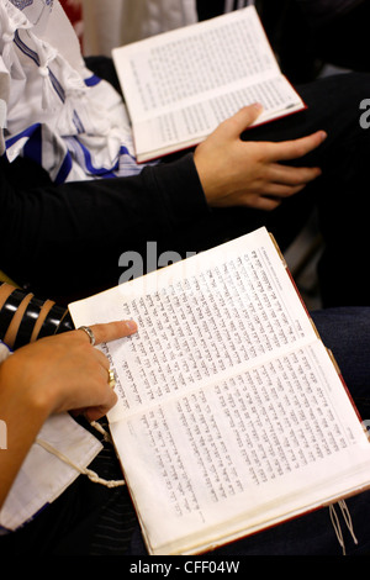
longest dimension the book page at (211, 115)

Roughly 208mm

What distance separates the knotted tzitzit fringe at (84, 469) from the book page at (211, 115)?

Roughly 461mm

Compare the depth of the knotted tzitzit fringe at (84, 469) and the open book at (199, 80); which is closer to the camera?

The knotted tzitzit fringe

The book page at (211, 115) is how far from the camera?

Roughly 871mm

